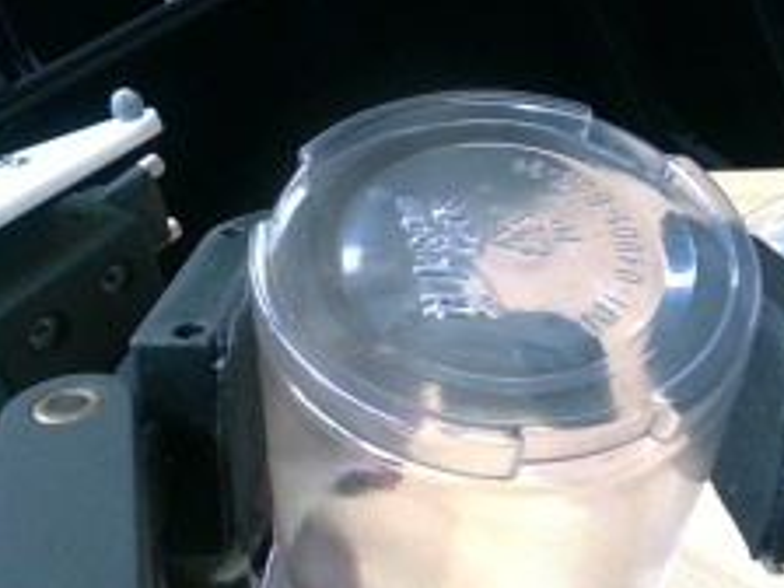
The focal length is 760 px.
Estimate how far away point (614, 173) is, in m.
0.091
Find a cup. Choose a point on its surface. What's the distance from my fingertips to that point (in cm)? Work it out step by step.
Where the fingertips would meet: pixel (457, 281), depth ≈ 11.2 cm
Cup: pixel (505, 274), depth ≈ 8.1 cm
Ahead = object depth − fingertip depth = 8.1 − 11.2 = -3.1 cm
Right of the fingertips ≈ 0.3 cm
Down from the fingertips ≈ -0.3 cm
Distance = √(ahead² + right² + down²) = √((-3.1)² + 0.3² + (-0.3)²) = 3.1 cm
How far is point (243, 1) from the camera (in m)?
1.185
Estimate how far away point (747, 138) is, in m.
1.621
